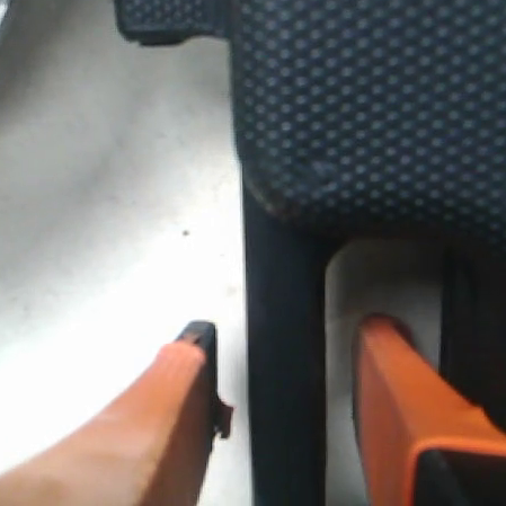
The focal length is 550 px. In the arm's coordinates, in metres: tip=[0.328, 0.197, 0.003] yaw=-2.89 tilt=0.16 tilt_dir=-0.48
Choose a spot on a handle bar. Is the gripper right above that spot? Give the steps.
Handle bar: at (283, 415)
Spot straight below the gripper: (287, 360)
Offset right in the picture: about 0.001 m
Offset up in the picture: about -0.005 m
Picture right, in the arm's axes = (cos(yaw), sin(yaw)) = (cos(-2.89), sin(-2.89)) = (-0.969, -0.249)
Picture up, in the arm's axes = (-sin(yaw), cos(yaw)) = (0.249, -0.969)
Move = offset right * picture right + offset up * picture up = 0.001 * (-0.969, -0.249) + (-0.005) * (0.249, -0.969) = (-0.002, 0.005) m
New position = tip + move = (0.328, 0.197) + (-0.002, 0.005) = (0.326, 0.202) m
Distance to move = sqrt((-0.002)^2 + 0.005^2) = 0.005 m
Lined up (within 0.02 m)? 0.005 < 0.02, so yes
